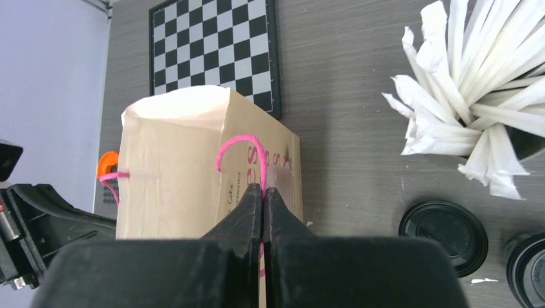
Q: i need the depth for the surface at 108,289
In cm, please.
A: 3.0 cm from the camera.
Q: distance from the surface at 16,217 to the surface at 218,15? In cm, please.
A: My estimate is 46.2 cm.
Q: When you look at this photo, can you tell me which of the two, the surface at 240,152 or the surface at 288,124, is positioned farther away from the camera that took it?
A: I think the surface at 288,124.
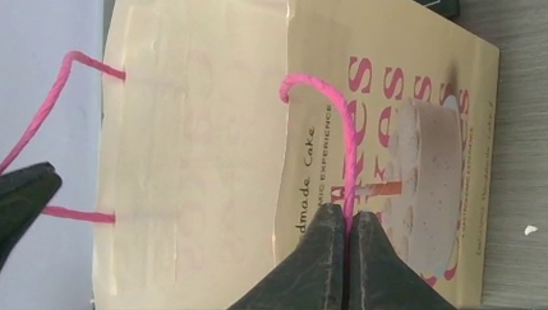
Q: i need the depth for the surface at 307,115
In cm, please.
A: 22.9 cm from the camera.
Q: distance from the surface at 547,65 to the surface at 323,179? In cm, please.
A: My estimate is 25.5 cm.
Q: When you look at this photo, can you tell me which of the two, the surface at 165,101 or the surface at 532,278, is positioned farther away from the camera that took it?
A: I think the surface at 532,278.
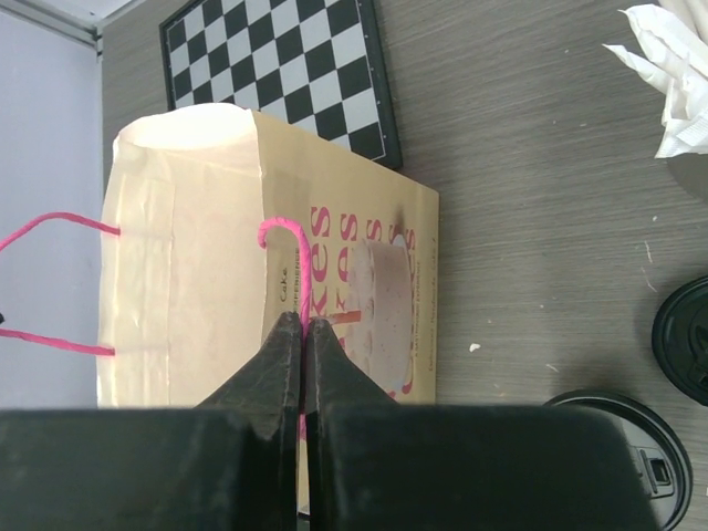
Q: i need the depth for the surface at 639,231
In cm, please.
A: 37.7 cm from the camera.
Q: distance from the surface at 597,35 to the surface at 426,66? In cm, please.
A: My estimate is 14.4 cm.
